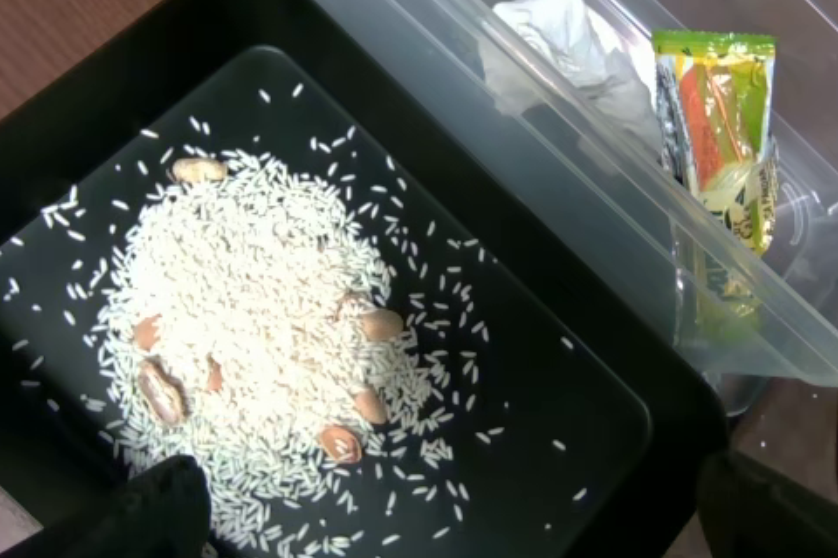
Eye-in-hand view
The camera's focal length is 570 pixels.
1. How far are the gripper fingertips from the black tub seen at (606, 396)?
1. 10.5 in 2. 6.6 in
2.
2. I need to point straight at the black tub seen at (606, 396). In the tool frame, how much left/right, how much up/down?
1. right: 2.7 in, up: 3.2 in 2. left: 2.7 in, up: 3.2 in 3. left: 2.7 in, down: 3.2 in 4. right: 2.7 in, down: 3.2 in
4.
